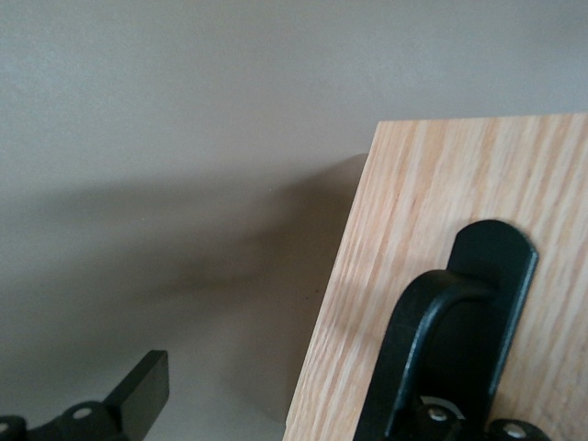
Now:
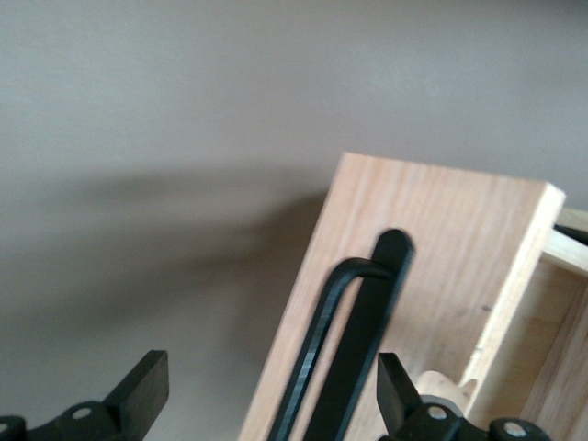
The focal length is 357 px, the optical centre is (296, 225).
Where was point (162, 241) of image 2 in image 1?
[102, 262]
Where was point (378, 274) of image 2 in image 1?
moved
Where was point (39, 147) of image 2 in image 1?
out of view
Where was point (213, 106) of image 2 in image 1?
[154, 81]
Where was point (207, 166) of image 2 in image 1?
[154, 161]
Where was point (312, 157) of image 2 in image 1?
[291, 141]
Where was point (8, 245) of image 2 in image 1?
out of view
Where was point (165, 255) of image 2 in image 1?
[110, 280]
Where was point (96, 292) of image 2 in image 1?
[15, 338]
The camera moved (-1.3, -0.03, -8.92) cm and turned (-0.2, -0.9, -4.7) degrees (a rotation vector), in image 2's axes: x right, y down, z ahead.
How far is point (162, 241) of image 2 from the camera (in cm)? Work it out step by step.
Same point in image 1: (102, 262)
Lens distortion: small
Without the rotation = (102, 262) rotated by (0.2, 0.9, 4.7) degrees = (107, 245)
Disparity in x = 107 - 162 = -55 px
Pixels from centre = 107 - 296 = -189 px
Depth = (focal length * move right - pixels from centre * move ahead) / disparity = (357 * (-1.3) - (-189) * (-8.92)) / (-55) = (-464.1 - 1685.88) / (-55) = -2149.98 / (-55) = 39.1 cm
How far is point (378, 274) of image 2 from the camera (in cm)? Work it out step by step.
Same point in image 1: it moved, so can't triangulate
Estimated depth ~ 17.4 cm
